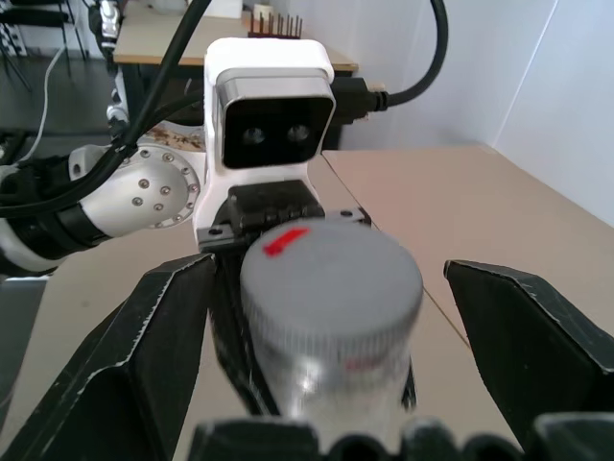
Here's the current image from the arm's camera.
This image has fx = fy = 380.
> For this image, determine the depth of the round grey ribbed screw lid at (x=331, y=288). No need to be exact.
4 inches from the camera.
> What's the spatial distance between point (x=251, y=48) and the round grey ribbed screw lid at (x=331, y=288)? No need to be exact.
Looks like 4 inches.
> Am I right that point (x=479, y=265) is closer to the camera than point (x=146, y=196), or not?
yes
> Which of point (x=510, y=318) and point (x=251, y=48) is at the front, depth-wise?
Point (x=510, y=318), by the look of it.
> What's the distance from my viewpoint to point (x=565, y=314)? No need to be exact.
Somewhere near 3 inches.
